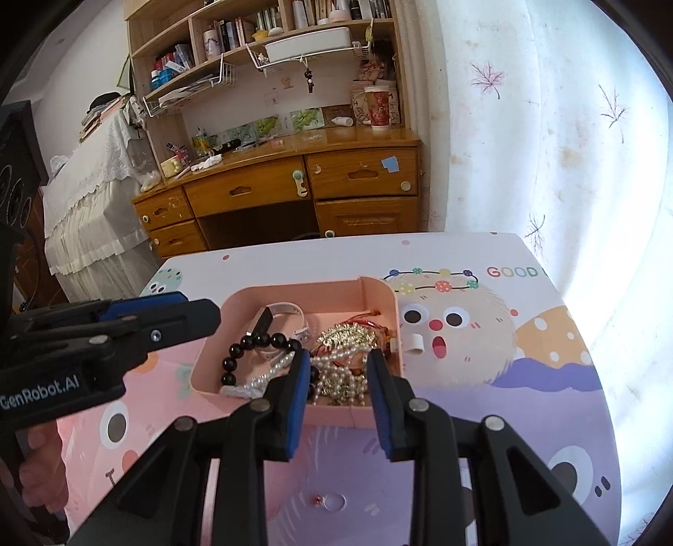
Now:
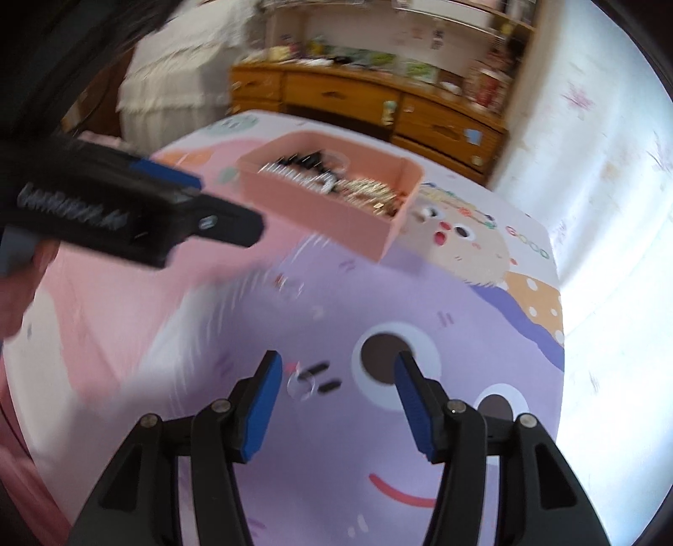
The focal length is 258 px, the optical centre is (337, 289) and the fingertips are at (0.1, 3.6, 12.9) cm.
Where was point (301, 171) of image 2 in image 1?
[264, 362]
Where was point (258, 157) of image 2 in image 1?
[208, 365]
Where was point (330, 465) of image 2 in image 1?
out of view
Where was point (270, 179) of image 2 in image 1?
[237, 397]
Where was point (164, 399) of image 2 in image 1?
out of view
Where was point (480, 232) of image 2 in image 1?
[470, 303]
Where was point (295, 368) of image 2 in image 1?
out of view
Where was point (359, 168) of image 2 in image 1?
[316, 306]
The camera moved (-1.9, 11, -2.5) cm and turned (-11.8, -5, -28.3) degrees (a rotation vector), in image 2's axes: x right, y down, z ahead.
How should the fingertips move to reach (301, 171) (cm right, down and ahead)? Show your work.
Same point in image 1: (264, 362)
Lens distortion: too large to triangulate
Estimated depth ~ 27.0 cm
Right of the camera ~ -4.1 cm
Down from the camera ~ -13.5 cm
Offset = (right, down, depth) - fingertips = (-4.1, -13.5, 27.0) - (0.1, 3.6, 12.9) = (-4.2, -17.1, 14.1) cm
Between the fingers? no
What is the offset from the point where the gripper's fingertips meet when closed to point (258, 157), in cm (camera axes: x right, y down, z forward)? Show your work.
Same point in image 1: (208, 365)
Lens distortion: too large to triangulate
Estimated depth ~ 25.2 cm
Right of the camera ~ -9.0 cm
Down from the camera ~ -14.8 cm
Offset = (right, down, depth) - fingertips = (-9.0, -14.8, 25.2) - (0.1, 3.6, 12.9) = (-9.1, -18.4, 12.3) cm
Between the fingers? no
